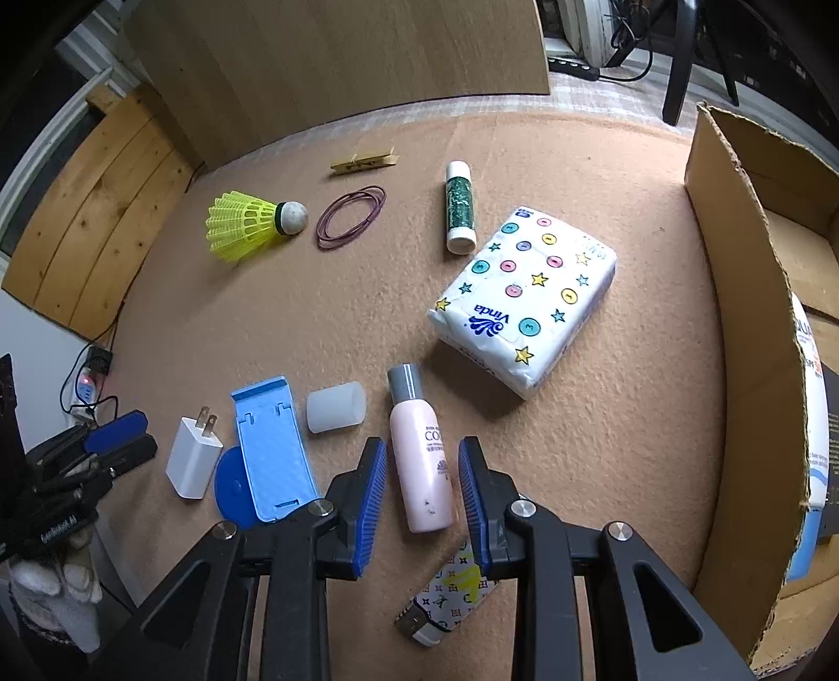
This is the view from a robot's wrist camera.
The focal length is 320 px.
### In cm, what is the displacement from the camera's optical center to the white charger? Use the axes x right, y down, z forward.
(-14.8, 5.6, 17.1)

